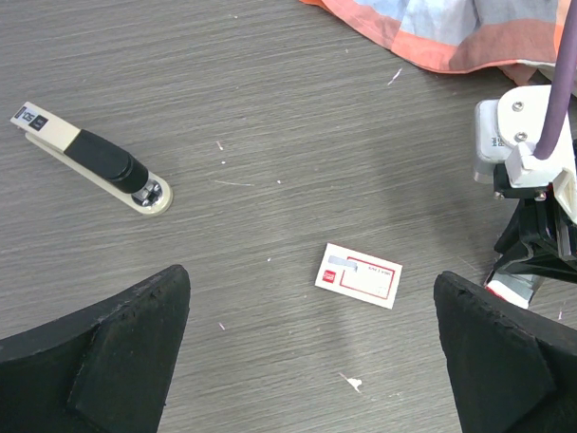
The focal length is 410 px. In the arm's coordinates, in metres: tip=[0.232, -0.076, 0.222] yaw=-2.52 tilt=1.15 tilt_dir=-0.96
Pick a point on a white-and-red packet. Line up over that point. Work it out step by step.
White-and-red packet: pixel (359, 275)
Where the gripper would land: (306, 316)
Offset right in the image ≈ 0.044 m
Offset up in the image ≈ 0.034 m
Image right, in the arm's axes = (cos(yaw), sin(yaw)) = (cos(-2.52), sin(-2.52)) = (-0.813, -0.582)
Image up, in the arm's axes = (-sin(yaw), cos(yaw)) = (0.582, -0.813)
Move = offset right * image right + offset up * image up = 0.044 * (-0.813, -0.582) + 0.034 * (0.582, -0.813) = (-0.016, -0.053) m
Goal = tip + move = (0.232, -0.076) + (-0.016, -0.053) = (0.216, -0.129) m
Length of the move = sqrt((-0.016)^2 + (-0.053)^2) = 0.055 m
Already lined up (within 0.02 m)? 0.055 >= 0.02, so no
